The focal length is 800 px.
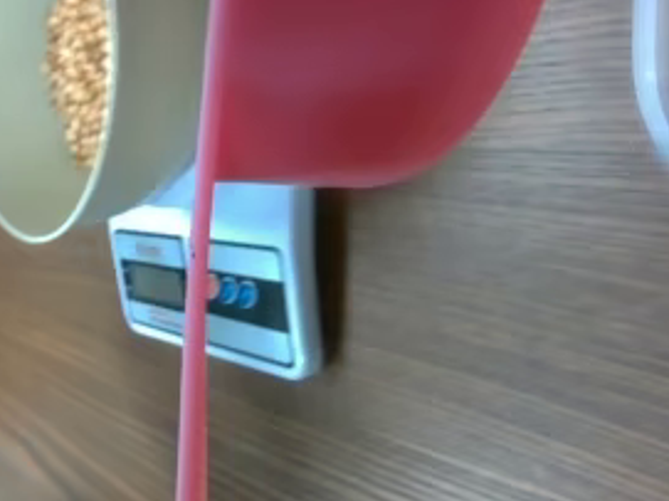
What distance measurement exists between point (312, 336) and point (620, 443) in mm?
129

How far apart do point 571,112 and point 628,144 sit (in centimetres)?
2.1

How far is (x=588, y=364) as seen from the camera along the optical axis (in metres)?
0.27

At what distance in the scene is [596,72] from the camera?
264 millimetres

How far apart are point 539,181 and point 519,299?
0.133 ft

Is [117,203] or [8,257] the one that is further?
[8,257]

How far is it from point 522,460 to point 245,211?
0.495 ft

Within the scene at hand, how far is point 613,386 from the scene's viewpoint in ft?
0.88

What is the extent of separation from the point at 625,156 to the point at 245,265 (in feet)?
0.54

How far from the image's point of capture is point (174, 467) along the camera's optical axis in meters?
0.46

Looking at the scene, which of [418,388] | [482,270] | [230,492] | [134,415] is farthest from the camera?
[134,415]

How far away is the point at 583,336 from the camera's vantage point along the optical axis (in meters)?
0.28

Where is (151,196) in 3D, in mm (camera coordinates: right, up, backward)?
(-78, 23, -335)

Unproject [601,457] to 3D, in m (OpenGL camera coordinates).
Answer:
(0.085, -0.068, -0.275)

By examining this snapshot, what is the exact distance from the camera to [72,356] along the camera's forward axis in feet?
1.78

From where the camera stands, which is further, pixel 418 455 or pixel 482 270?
pixel 418 455

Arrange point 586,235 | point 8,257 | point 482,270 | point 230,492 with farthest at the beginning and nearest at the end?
point 8,257 > point 230,492 > point 482,270 > point 586,235

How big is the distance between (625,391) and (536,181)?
73 mm

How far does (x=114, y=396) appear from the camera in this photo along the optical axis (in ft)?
1.66

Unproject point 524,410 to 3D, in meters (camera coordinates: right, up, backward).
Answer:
(0.065, -0.057, -0.293)

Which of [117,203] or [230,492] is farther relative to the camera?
[230,492]

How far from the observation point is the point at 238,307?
37.2 cm

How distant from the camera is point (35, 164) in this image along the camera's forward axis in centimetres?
38.6
